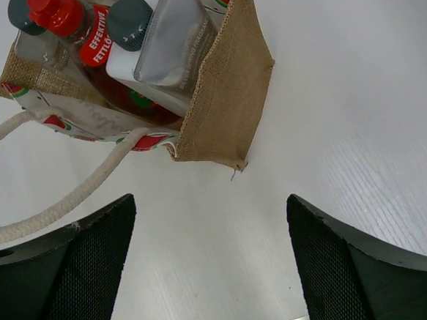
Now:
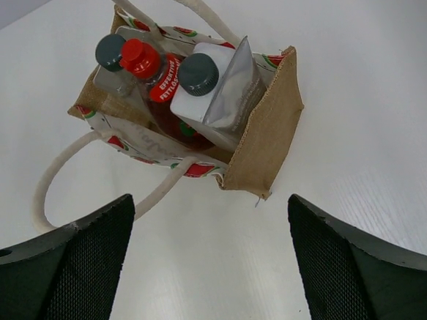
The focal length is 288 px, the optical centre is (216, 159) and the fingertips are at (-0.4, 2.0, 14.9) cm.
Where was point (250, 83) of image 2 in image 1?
[196, 26]
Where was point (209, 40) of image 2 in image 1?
out of view
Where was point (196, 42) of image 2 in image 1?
out of view
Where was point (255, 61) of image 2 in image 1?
[201, 2]
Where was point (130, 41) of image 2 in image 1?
out of view
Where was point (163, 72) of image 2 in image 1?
[91, 26]
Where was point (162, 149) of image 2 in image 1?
[117, 126]
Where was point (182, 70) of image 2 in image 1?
[110, 19]
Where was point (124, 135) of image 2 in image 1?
[66, 114]
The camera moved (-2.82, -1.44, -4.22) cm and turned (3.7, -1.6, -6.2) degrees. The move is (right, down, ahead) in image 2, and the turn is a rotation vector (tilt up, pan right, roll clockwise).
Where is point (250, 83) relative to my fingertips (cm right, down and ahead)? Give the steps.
Same point in image 1: (196, 26)
Lens distortion: small
Corrected for the turn = (196, 26) rotated by (-3.7, 1.6, 6.2) degrees = (218, 47)
Disparity in y = 47 − 83 = -36 px
Pixels from centre = 47 − 159 = -112 px
Depth = (focal length × move down − pixels from centre × move ahead) / disparity = (288 × (-1.44) − (-112) × (-4.22)) / (-36) = (-414.72 − 472.64) / (-36) = -887.36 / (-36) = 24.6 cm
Right of the camera = (x − centre x) × depth / focal length = (250 − 216) × 24.6 / 288 = 2.9 cm
Down from the camera = (y − centre y) × depth / focal length = (83 − 159) × 24.6 / 288 = -6.5 cm
Offset = (right, down, depth) − fingertips = (2.9, -6.5, 24.6) − (-0.4, 2.0, 14.9) = (3.3, -8.5, 9.7) cm
Between the fingers? no
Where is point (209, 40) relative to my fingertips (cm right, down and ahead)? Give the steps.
Same point in image 1: out of view, so can't triangulate
Estimated depth ≈ 27.4 cm
Right of the camera = (x − centre x) × depth / focal length = (209 − 216) × 27.4 / 288 = -0.7 cm
Down from the camera = (y − centre y) × depth / focal length = (40 − 159) × 27.4 / 288 = -11.3 cm
Offset = (right, down, depth) − fingertips = (-0.7, -11.3, 27.4) − (-0.4, 2.0, 14.9) = (-0.3, -13.3, 12.5) cm
Between the fingers? no
